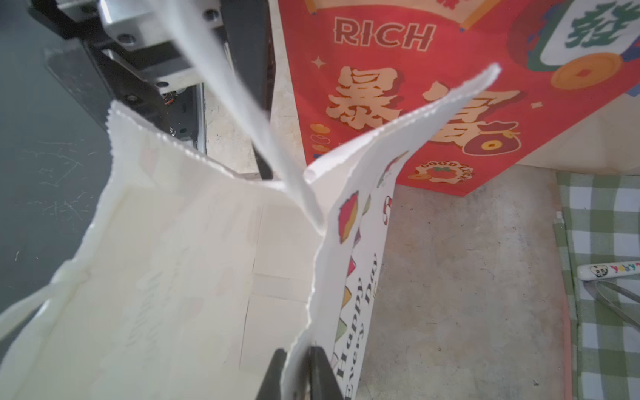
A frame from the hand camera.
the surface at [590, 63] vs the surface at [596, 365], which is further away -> The surface at [596, 365]
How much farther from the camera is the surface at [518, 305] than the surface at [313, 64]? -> 0.115 m
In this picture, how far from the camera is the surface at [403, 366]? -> 0.302 m
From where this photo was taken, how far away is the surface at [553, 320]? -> 0.302 m
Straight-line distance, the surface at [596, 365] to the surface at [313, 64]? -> 0.404 m
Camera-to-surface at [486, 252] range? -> 0.322 m
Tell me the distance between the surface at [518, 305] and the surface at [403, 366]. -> 0.149 m
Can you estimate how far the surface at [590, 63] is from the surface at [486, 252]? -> 0.226 m
